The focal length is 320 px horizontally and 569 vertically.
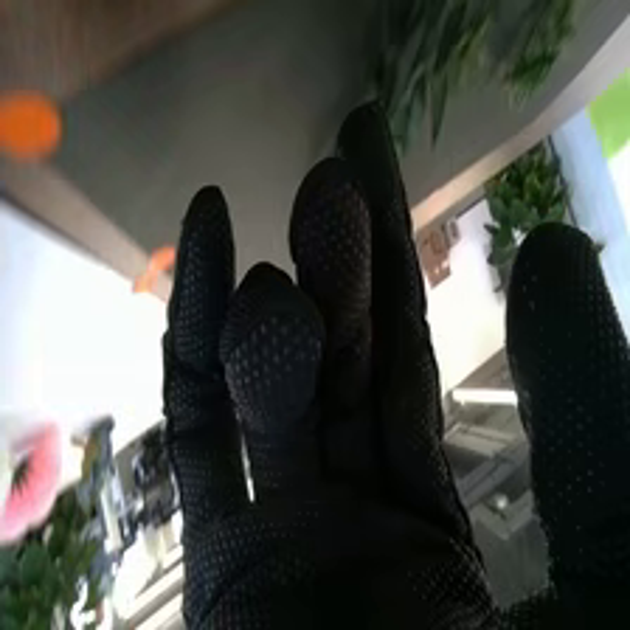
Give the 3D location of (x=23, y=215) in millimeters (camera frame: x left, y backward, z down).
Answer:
(91, -97, -17)

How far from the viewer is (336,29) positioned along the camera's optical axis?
11.4 centimetres

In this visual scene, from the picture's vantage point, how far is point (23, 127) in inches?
3.14

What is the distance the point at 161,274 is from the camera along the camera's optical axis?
6.60 inches

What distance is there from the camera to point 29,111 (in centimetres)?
7.7

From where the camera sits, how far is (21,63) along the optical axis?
0.07m

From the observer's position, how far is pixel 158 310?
0.649 ft

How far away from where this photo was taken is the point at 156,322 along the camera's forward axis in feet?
0.69

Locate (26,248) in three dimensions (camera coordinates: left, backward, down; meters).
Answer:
(0.099, -0.108, -0.012)

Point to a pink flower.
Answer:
[21, 482]

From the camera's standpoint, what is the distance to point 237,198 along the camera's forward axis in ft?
0.51
